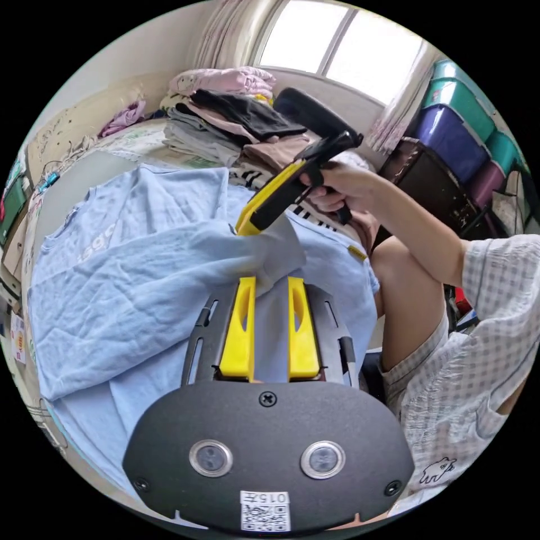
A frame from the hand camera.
1. Estimate the distance from the camera to pixel (332, 259). Report lengths in m.
0.267
2. Depth to pixel (370, 231), please. Report lengths in m.
0.334
3. Give me the depth of pixel (334, 233). Report lengths in m.
0.310
4. For pixel (359, 261) and pixel (334, 404), which is farther from the camera?
pixel (359, 261)
5. Depth to pixel (404, 270), please. Report lengths in m.
0.283
6. In the actual world, pixel (334, 404) is how far from pixel (332, 259), in m?
0.252
7. How far off is pixel (359, 261) from pixel (404, 270), in m?
0.126
8. Distance of pixel (370, 231) relative to pixel (357, 248), in m?
0.094
